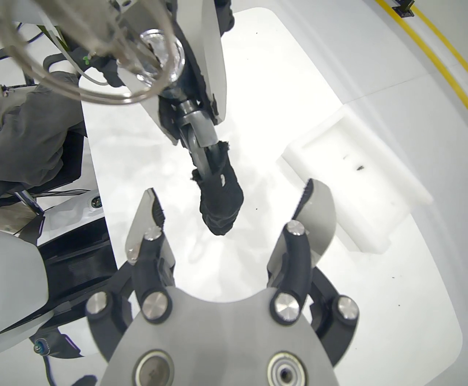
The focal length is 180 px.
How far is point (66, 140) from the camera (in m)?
0.528
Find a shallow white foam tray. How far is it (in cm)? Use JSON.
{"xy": [374, 190], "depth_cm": 33.9}
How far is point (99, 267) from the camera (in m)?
0.659
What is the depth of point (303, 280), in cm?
6.6
